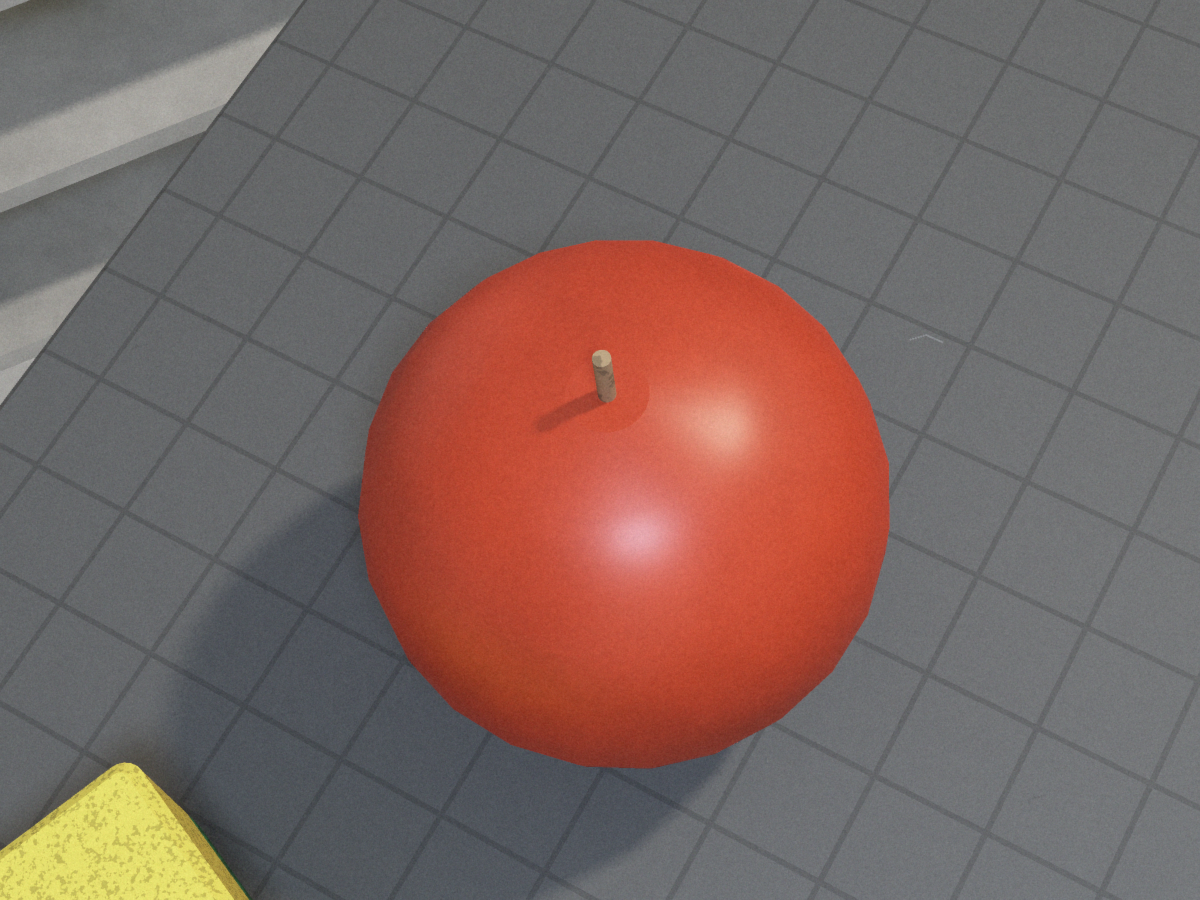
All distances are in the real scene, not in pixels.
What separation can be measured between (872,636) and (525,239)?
0.320 feet

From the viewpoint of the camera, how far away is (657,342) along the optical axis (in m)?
0.261

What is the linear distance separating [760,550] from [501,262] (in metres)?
0.114

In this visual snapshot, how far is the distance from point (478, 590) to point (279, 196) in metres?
0.130

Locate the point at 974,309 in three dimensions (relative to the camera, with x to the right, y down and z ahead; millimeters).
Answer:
(66, -25, 341)

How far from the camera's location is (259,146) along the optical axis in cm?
36.7

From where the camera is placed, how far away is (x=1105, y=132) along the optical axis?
354mm

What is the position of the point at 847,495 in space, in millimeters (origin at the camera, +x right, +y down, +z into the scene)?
(34, 6, 266)

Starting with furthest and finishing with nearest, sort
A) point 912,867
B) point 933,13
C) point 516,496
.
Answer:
1. point 933,13
2. point 912,867
3. point 516,496

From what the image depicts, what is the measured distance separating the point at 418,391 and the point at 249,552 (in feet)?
0.245

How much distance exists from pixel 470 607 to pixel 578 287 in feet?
0.154

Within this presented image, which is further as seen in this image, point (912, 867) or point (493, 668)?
point (912, 867)

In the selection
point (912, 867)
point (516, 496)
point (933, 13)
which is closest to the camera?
point (516, 496)

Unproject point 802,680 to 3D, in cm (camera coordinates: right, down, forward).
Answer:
(2.8, 3.2, 27.2)

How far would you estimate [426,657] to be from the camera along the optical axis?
27.3 cm

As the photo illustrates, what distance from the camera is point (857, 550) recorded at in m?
0.268

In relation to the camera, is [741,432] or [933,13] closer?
[741,432]

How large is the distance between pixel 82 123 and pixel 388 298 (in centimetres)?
85.8

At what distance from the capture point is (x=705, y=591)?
0.255m

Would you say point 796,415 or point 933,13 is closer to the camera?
point 796,415

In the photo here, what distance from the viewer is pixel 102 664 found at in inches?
12.78

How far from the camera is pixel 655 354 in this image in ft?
0.854

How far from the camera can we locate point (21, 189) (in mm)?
1136
